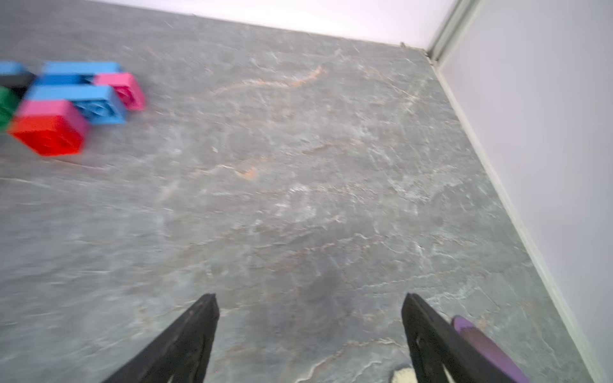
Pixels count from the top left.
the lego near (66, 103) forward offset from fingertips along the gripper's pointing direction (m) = 0.154
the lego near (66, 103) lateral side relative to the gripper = left
